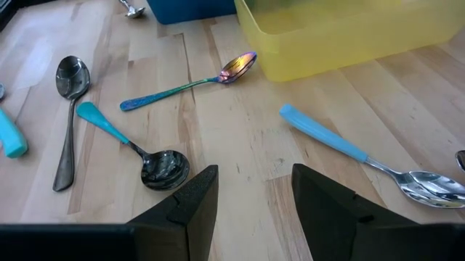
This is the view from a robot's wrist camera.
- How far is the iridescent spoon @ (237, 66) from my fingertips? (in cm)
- ~19.7cm
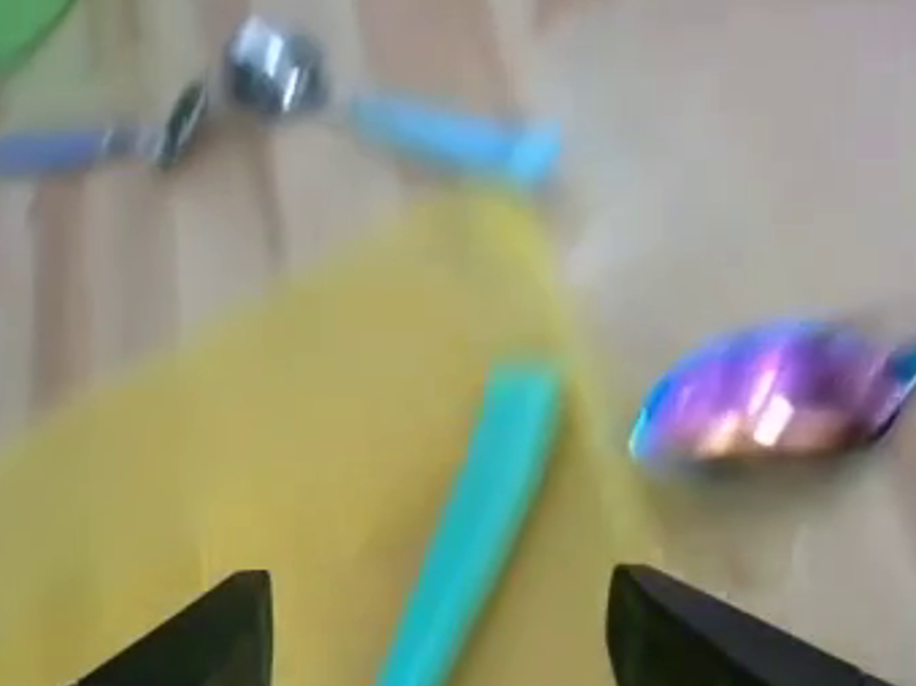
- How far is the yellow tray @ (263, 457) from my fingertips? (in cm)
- ~16.6cm
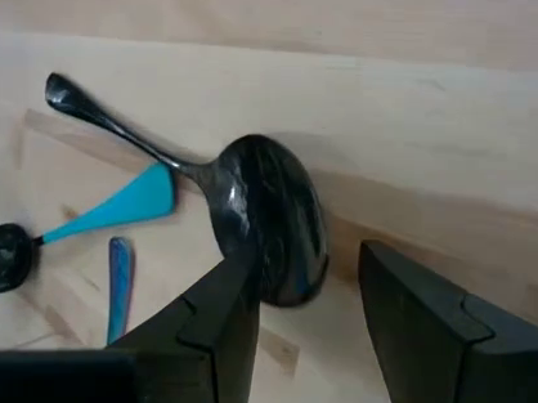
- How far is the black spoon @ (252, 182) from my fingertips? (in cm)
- ~3.3cm
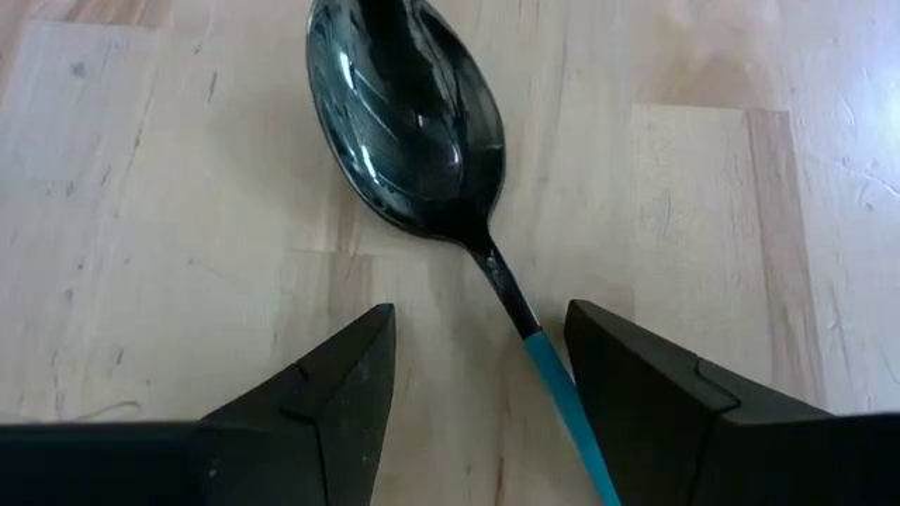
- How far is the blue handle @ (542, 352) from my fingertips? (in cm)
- ~1.5cm
